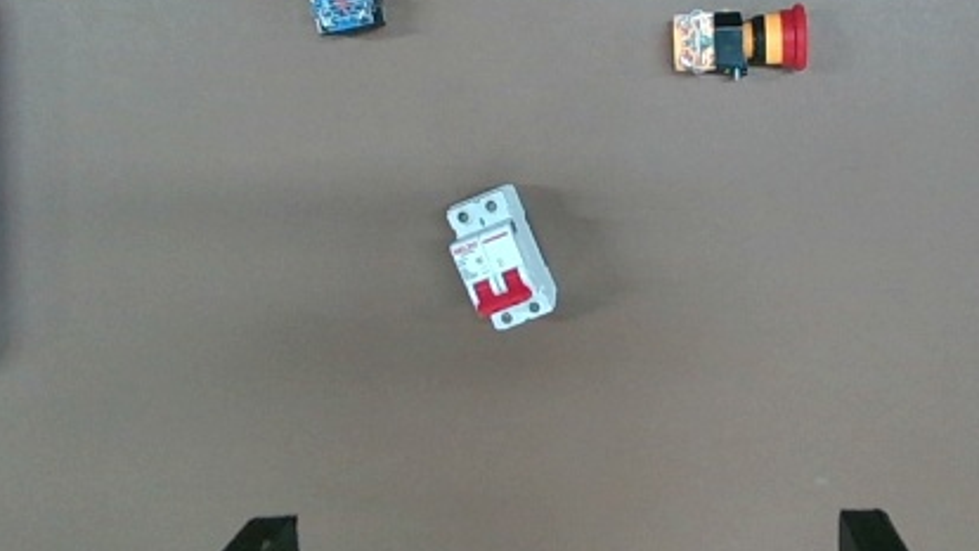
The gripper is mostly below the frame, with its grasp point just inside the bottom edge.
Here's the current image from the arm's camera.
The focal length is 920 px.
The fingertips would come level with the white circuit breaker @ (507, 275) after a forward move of 341 mm.
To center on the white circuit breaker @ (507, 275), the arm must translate left.
